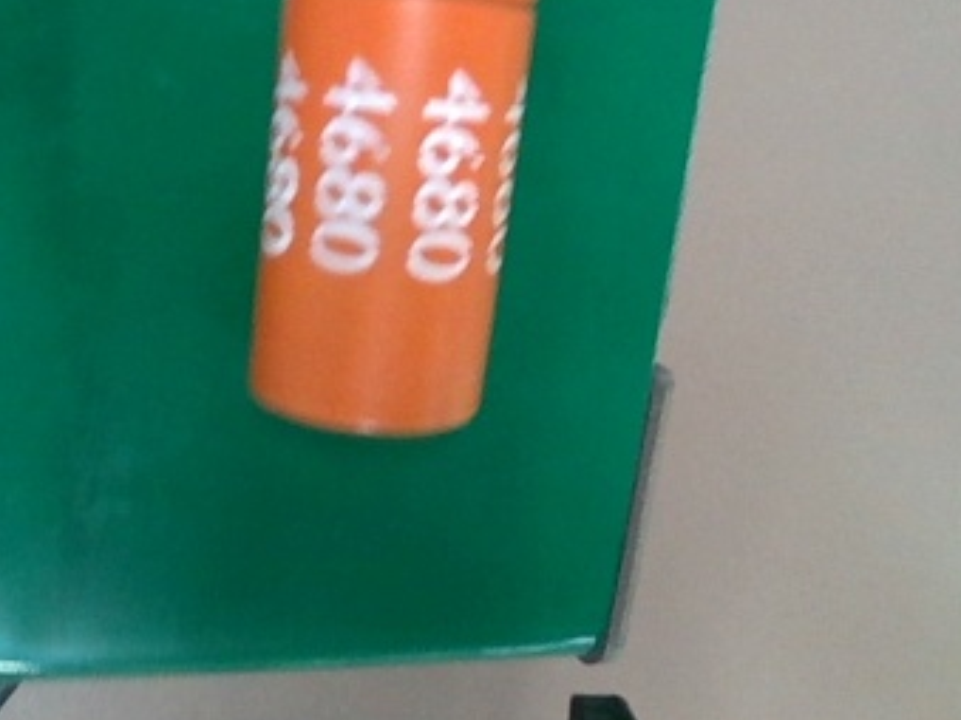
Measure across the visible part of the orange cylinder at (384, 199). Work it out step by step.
Physical span ≈ 4.6 cm
Edges: (267, 186), (509, 213)
Span in the image = √((509 - 267)² + (213 - 186)²) = 244 px
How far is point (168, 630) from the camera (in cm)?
24.3
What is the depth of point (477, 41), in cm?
19.1
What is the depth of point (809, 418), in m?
0.350
